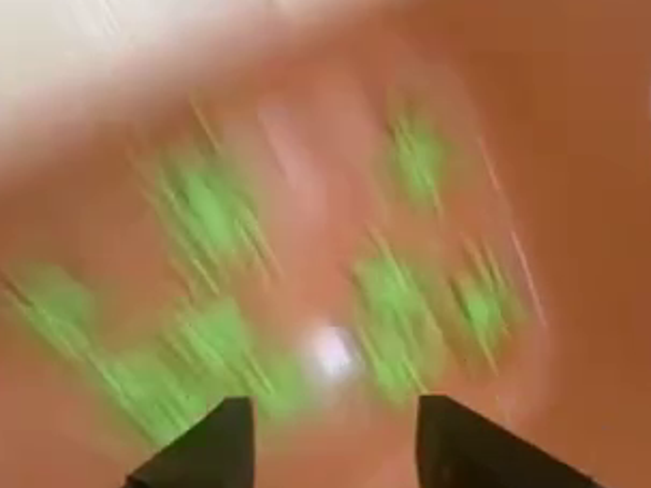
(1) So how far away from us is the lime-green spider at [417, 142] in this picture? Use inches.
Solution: 7.9in.
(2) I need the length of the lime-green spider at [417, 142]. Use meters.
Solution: 0.026m.
